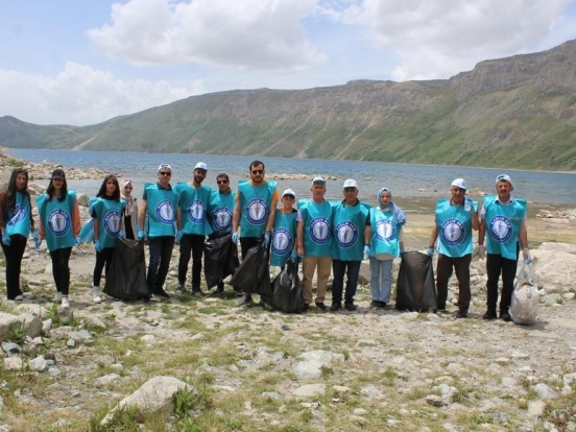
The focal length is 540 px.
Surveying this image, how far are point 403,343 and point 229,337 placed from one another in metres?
2.44

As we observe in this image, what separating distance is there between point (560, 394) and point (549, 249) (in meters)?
12.5

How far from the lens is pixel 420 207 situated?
41699mm

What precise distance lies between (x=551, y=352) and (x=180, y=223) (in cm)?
636

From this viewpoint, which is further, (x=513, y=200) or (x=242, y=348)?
(x=513, y=200)

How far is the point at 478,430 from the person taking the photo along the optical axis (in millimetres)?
4968

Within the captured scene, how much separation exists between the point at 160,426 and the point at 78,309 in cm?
469

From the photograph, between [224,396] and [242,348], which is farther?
[242,348]

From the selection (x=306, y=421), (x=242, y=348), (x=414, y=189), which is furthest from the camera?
(x=414, y=189)

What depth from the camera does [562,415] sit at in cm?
521

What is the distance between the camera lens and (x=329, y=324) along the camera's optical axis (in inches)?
340

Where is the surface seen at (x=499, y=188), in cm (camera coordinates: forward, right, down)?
(901, 347, -45)

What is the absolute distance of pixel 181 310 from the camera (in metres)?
9.03

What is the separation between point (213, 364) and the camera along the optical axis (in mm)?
6453

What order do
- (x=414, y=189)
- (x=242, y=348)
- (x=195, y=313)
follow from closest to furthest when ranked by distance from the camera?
(x=242, y=348) → (x=195, y=313) → (x=414, y=189)

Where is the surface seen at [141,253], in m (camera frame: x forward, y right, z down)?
(9.42, -2.56, 0.65)

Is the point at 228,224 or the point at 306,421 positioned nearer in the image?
the point at 306,421

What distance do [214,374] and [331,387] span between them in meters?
1.36

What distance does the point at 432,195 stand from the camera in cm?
5433

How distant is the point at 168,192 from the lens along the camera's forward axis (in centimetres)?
979

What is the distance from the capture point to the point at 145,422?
474 centimetres

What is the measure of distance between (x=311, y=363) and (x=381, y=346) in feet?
4.60

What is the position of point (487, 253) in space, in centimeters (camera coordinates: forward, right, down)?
(919, 335, 62)
